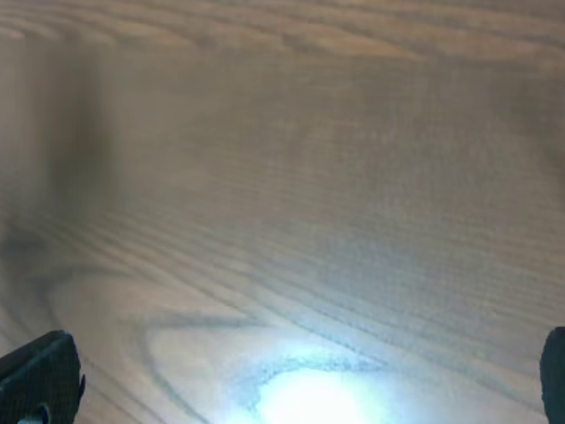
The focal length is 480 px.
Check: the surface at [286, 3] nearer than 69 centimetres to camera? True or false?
true

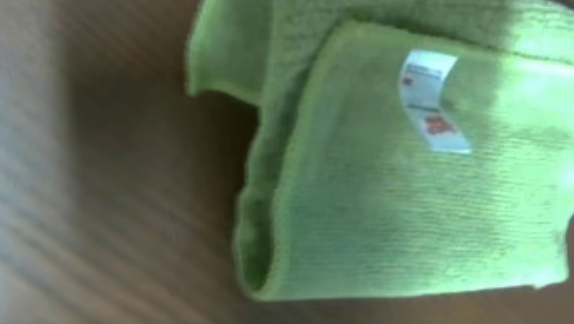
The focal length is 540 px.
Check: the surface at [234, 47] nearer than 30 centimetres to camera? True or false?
true

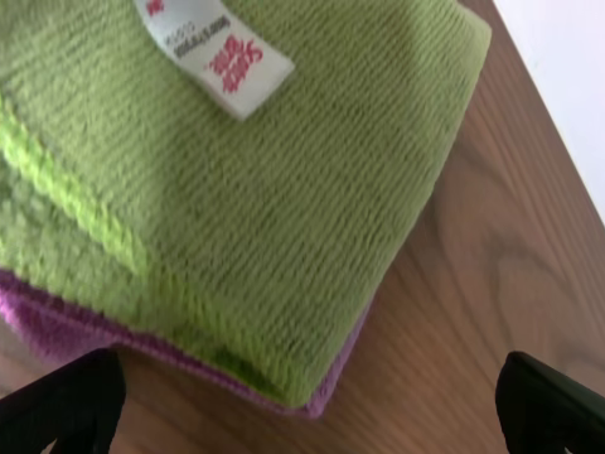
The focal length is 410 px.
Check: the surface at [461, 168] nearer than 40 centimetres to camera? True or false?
true

